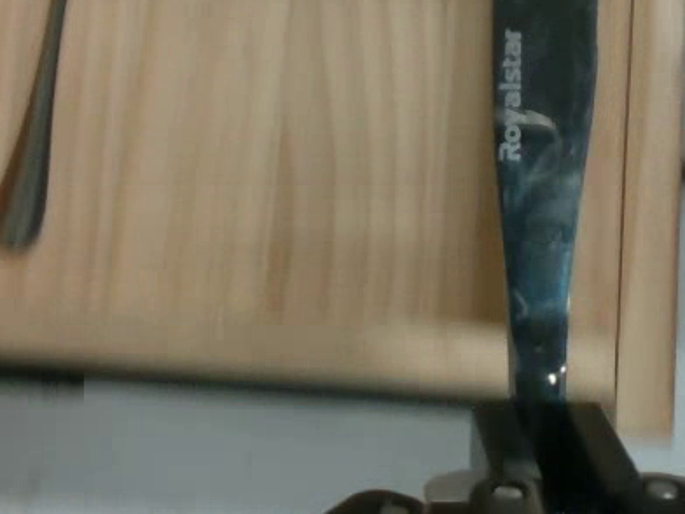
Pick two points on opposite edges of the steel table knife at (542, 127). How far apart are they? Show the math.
Physical span ≈ 1.6 cm
Edge pixels: (495, 127), (589, 127)
Span in pixels = 589 - 495 = 94 px
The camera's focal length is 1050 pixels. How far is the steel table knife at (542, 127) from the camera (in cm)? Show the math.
Distance = focal length · physical span / span in pixels = 1050 · 1.6 / 94 = 17.9 cm
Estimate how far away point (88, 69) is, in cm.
41.3
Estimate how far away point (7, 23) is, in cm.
41.6
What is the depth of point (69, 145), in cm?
40.8
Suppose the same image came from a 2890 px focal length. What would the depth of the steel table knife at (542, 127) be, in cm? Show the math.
Distance = focal length · physical span / span in pixels = 2890 · 1.6 / 94 = 49.2 cm
